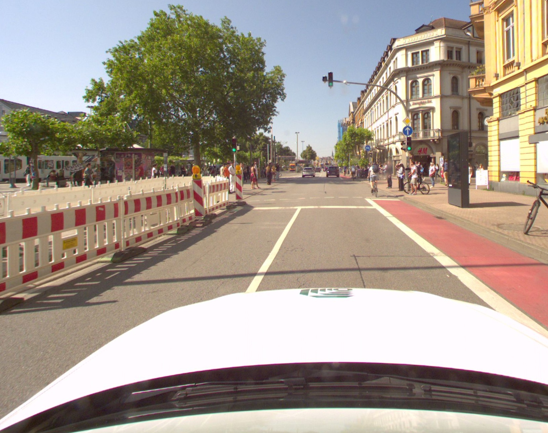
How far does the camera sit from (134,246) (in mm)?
6738

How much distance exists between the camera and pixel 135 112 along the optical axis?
29.6 m

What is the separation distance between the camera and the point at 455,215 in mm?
8808

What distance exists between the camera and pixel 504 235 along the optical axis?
20.4 ft

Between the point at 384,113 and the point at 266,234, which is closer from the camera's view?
the point at 266,234

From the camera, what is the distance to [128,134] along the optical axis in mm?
22497

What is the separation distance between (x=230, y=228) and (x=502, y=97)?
15.7 meters

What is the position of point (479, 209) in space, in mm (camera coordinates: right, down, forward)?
(6602, -183, 9629)

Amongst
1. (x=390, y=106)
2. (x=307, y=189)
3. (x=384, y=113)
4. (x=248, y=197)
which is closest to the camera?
(x=248, y=197)

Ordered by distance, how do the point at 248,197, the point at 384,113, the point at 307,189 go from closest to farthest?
the point at 248,197 < the point at 307,189 < the point at 384,113

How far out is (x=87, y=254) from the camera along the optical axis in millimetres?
5714

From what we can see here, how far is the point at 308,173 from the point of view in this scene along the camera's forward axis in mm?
44238

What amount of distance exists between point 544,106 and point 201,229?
46.1ft

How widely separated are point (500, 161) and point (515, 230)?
11.4 metres

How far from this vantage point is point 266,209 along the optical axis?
1184 cm

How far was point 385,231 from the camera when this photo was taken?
7.31m

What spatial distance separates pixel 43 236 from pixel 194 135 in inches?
1197

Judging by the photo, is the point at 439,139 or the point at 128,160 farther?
the point at 439,139

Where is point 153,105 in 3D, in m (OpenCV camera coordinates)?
(-9.96, -9.22, 27.87)

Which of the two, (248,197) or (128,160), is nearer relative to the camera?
(248,197)

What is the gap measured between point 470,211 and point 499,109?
9.57 metres

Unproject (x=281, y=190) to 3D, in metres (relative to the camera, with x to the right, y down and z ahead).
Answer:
(0.55, -1.64, 20.26)

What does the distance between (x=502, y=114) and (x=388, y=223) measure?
12323 mm
